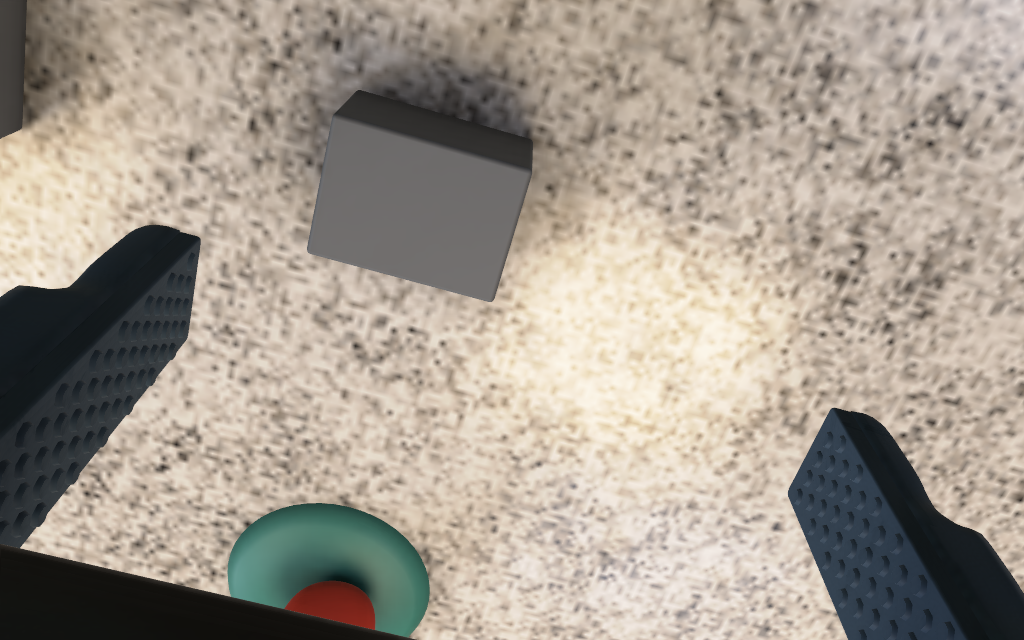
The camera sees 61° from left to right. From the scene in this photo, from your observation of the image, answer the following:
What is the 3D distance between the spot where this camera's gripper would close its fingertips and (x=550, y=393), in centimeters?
29.0

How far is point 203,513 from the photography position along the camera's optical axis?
18.88 inches

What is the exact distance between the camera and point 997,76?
0.368 metres

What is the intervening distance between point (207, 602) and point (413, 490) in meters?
0.415

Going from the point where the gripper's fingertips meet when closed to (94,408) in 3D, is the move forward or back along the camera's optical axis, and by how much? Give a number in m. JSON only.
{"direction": "back", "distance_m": 0.040}

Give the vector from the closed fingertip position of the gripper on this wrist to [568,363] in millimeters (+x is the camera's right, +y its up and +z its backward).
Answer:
(28, -12, -280)

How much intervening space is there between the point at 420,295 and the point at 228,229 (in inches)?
3.71

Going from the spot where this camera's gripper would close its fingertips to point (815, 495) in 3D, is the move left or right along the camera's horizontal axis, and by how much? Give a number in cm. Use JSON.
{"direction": "right", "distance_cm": 5.2}

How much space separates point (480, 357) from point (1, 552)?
373 millimetres

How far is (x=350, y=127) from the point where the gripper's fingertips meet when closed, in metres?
0.209

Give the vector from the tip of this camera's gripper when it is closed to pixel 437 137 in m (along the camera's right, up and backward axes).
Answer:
(-0.029, 0.081, -0.191)

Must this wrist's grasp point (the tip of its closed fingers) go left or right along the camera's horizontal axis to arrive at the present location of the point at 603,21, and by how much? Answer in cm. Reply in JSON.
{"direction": "right", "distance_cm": 3.8}

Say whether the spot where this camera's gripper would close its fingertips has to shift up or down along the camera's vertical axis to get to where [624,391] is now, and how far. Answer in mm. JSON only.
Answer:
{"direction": "down", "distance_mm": 27}

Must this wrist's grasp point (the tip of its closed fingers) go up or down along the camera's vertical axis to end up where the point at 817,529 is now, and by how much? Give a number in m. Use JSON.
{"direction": "down", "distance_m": 0.026}

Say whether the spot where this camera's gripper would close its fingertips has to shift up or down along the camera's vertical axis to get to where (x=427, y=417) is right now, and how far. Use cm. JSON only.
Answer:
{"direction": "down", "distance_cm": 4.1}

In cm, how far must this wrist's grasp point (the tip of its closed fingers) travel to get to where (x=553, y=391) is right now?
28.9

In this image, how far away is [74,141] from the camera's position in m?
0.391

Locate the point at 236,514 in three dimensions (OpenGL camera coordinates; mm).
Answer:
(-151, -107, -479)

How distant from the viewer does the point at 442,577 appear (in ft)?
1.622

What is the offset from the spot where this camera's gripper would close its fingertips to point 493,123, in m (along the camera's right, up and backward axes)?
(-0.008, 0.095, -0.230)
